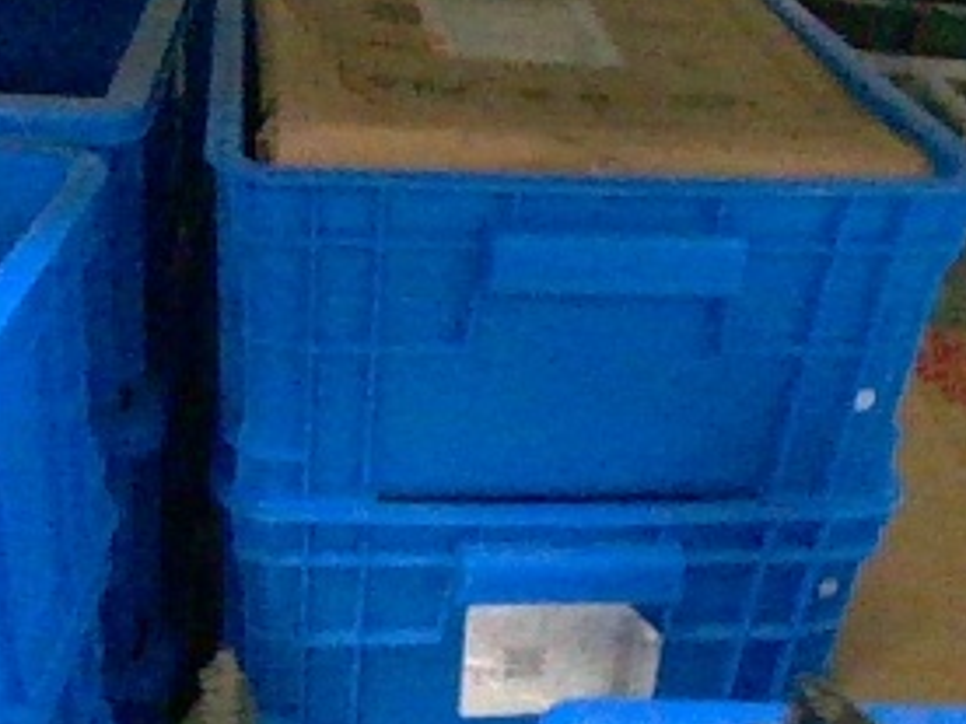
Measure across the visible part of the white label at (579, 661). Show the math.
Actual size ≈ 9.4 cm
Edges: (463, 661), (656, 661)
Size in pixels = 656 - 463 = 193 px
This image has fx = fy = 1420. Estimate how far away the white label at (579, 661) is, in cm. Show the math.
Depth = focal length · actual size / size in pixels = 1420 · 9.4 / 193 = 69.2 cm
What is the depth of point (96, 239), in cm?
53.9
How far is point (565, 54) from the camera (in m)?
0.697
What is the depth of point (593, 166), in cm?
56.5
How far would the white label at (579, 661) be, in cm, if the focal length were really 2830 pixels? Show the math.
Depth = focal length · actual size / size in pixels = 2830 · 9.4 / 193 = 137.8 cm
